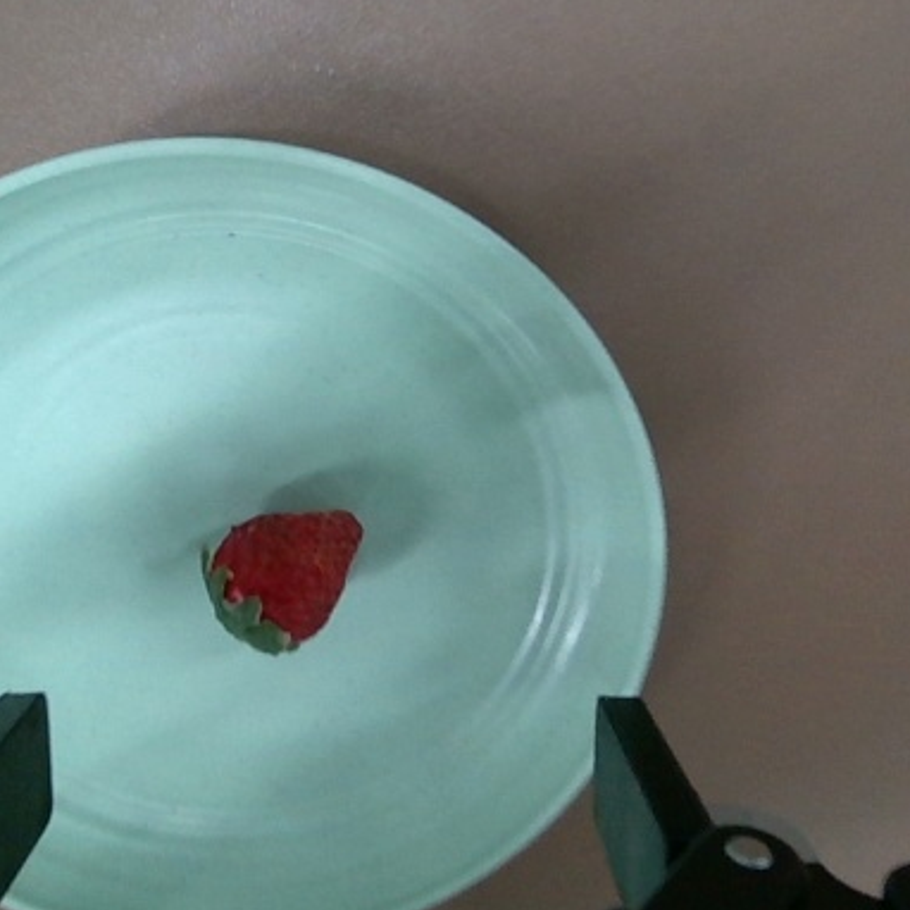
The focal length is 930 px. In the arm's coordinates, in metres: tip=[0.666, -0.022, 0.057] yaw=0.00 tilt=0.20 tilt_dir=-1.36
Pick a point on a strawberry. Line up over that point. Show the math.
Strawberry: pixel (277, 570)
Where the gripper would land: (328, 598)
Offset right in the image: about -0.011 m
Offset up in the image: about 0.007 m
Image right, in the arm's axes = (cos(yaw), sin(yaw)) = (cos(0.00), sin(0.00)) = (1.000, 0.000)
Image up, in the arm's axes = (-sin(yaw), cos(yaw)) = (0.000, 1.000)
Move = offset right * image right + offset up * image up = -0.011 * (1.000, 0.000) + 0.007 * (0.000, 1.000) = (-0.011, 0.007) m
Target = tip + move = (0.666, -0.022) + (-0.011, 0.007) = (0.655, -0.015) m
Distance to move = sqrt((-0.011)^2 + 0.007^2) = 0.013 m
Lined up already (within 0.02 m)? 0.013 < 0.02, so yes
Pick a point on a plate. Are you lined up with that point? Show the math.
Plate: pixel (141, 346)
Where the gripper would land: (328, 598)
Offset right in the image: about -0.040 m
Offset up in the image: about 0.052 m
Image right, in the arm's axes = (cos(yaw), sin(yaw)) = (cos(0.00), sin(0.00)) = (1.000, 0.000)
Image up, in the arm's axes = (-sin(yaw), cos(yaw)) = (0.000, 1.000)
Move = offset right * image right + offset up * image up = -0.040 * (1.000, 0.000) + 0.052 * (0.000, 1.000) = (-0.040, 0.052) m
Target = tip + move = (0.666, -0.022) + (-0.040, 0.052) = (0.626, 0.030) m
Distance to move = sqrt((-0.040)^2 + 0.052^2) = 0.066 m
Lined up (within 0.02 m)? 0.066 >= 0.02, so no
